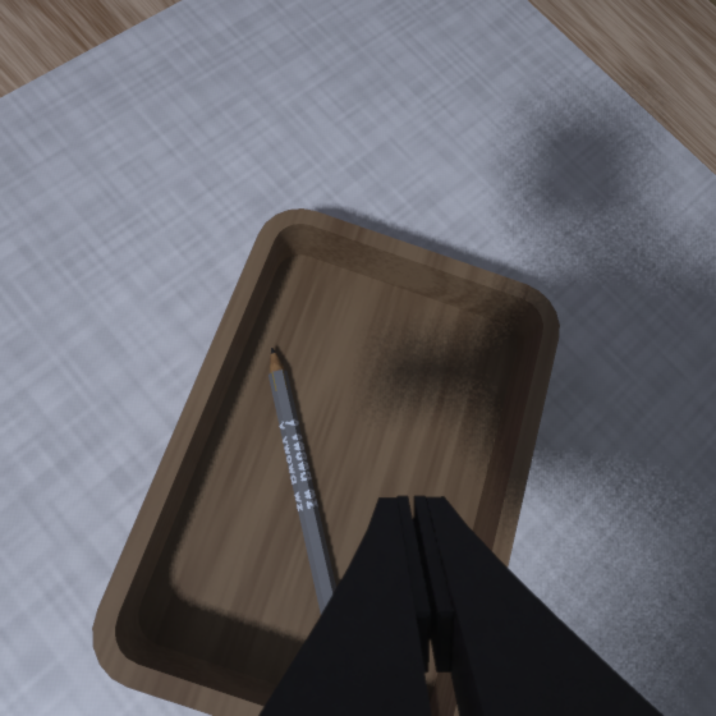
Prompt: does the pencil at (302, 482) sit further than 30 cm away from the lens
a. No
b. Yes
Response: a

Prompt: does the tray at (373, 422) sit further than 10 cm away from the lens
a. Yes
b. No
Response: a

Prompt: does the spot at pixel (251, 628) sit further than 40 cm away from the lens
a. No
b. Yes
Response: a

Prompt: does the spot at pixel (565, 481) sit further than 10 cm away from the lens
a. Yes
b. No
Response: a

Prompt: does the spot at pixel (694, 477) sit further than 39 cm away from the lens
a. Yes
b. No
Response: b

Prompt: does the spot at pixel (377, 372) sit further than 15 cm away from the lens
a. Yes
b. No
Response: a

